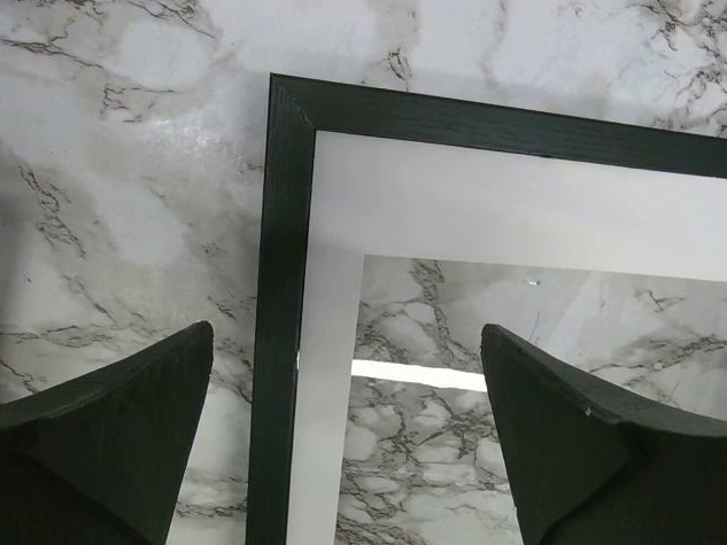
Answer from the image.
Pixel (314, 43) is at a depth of 19 centimeters.
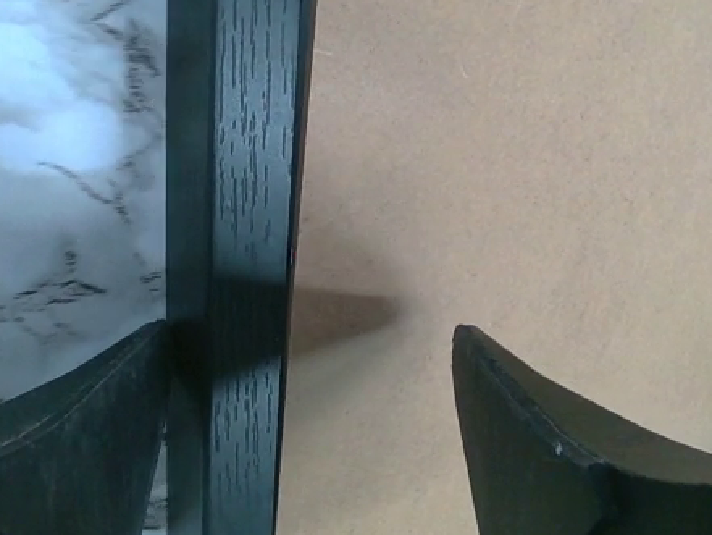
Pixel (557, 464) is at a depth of 8 centimeters.
